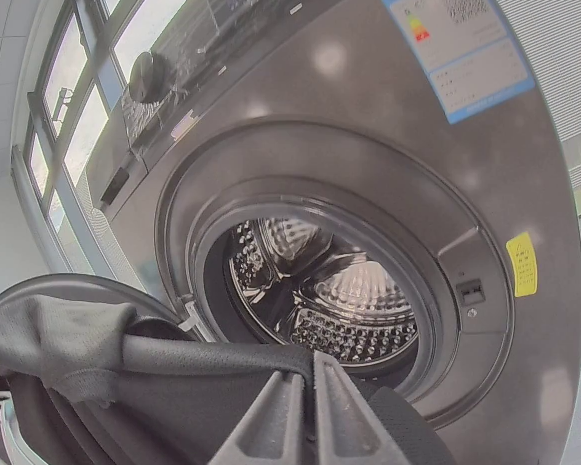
Question: Is the camera closer to the spot at (462, 407) than to the spot at (423, 106)?
Answer: no

Question: What's the depth to the spot at (85, 264)? Roughly is fine.
Answer: Looks like 91 in.

Question: How far from the spot at (344, 6) is the spot at (179, 185)? Roughly is fine.
Answer: Estimated: 10 in.

Question: what is distance of the spot at (323, 10) to the camera
Roughly is fine.
Answer: About 6 in from the camera.

